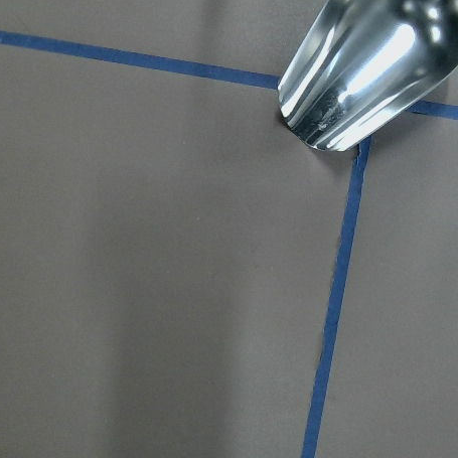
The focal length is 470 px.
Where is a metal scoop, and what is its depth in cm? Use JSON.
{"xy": [386, 46], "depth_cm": 32.9}
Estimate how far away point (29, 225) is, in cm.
35.9
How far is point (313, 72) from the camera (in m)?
0.334
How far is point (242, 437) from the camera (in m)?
0.355
